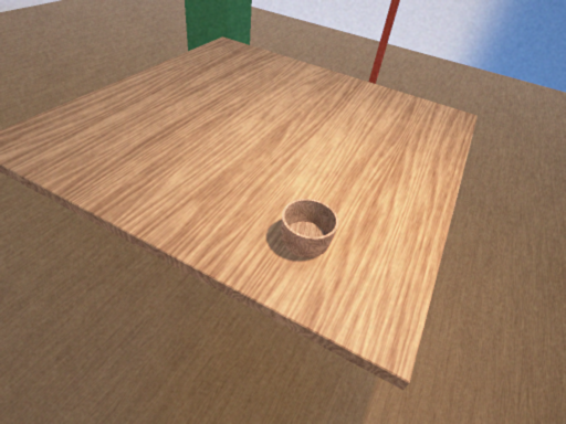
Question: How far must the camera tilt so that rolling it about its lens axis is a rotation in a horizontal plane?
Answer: 47 deg

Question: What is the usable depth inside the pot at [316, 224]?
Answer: 52 mm

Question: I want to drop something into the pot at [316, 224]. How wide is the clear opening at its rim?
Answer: 94 mm

